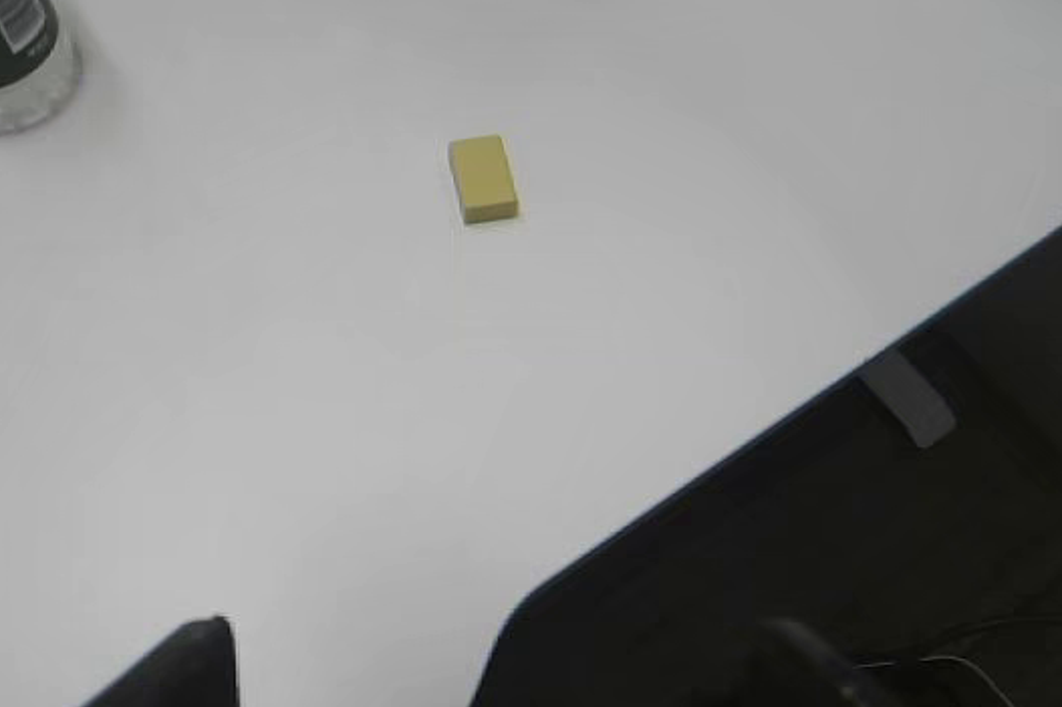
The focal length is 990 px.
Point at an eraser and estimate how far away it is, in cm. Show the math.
Pixel: (486, 182)
Edges: (475, 138), (492, 223)
Size in pixels = sqrt((492 - 475)**2 + (223 - 138)**2) = 87 px
True size ~ 3.4 cm
Distance from the camera = focal length * true size / size in pixels = 990 * 3.4 / 87 = 38.7 cm
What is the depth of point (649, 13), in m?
0.427
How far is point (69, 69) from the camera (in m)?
0.396
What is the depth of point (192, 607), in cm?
32.0
